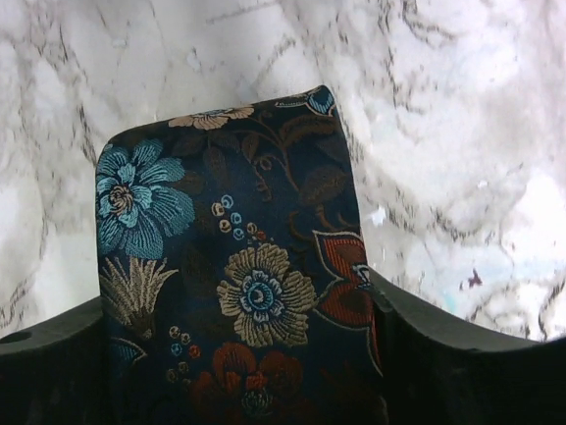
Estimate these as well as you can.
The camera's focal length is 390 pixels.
Range to pixel [162, 185], in m?
=> Maybe 0.082 m.
For this image, determine the depth of pixel [169, 101]. (in m)
=> Roughly 0.152 m from the viewpoint.
Which sits closer to the camera, pixel [516, 49] or pixel [199, 365], in this frame?
=> Pixel [199, 365].
Can you tell how far pixel [404, 79] is from the camera, in m?
=> Pixel [404, 79] sits about 0.153 m away.
Judging from the image, how far is pixel [404, 79] from pixel [169, 101], in m?
=> Roughly 0.094 m in a straight line.
How far does the camera sit from pixel [548, 165], in m?
=> The camera is 0.155 m from pixel [548, 165].
